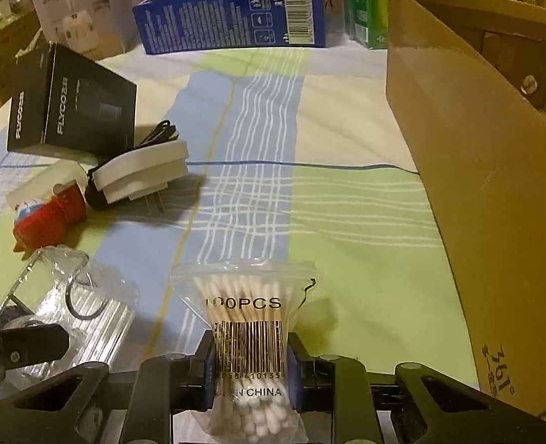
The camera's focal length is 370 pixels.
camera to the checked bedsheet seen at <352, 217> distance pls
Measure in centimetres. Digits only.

26.4

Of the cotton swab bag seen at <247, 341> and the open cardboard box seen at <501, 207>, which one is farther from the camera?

open cardboard box

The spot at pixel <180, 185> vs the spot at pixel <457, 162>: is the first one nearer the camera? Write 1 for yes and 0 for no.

0

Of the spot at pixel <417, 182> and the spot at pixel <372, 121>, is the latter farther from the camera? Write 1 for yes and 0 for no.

1

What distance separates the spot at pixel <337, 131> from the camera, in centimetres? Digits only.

33.3

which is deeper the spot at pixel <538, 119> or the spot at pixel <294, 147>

spot at pixel <294, 147>

